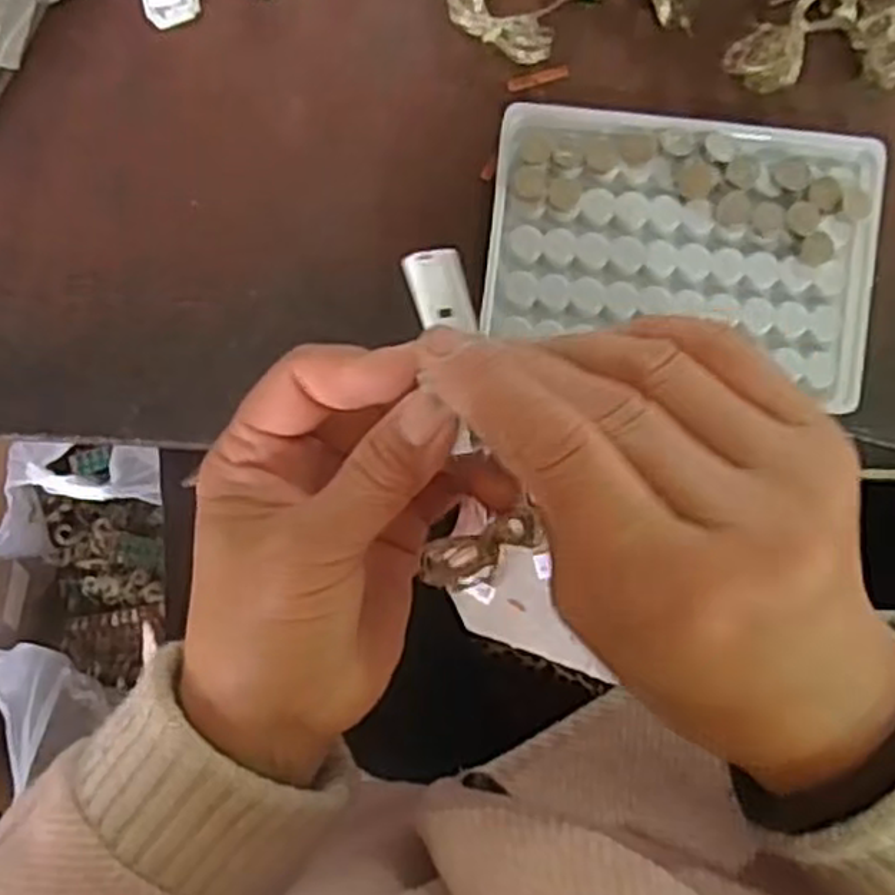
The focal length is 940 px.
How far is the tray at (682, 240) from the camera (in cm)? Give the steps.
Edge pixels: (489, 235), (875, 279)
True size ≈ 13.5 cm
Apparent size = √((875 − 489)² + (279 − 235)²) = 388 px
Depth = focal length × true size / apparent size = 940 × 13.5 / 388 = 32.7 cm
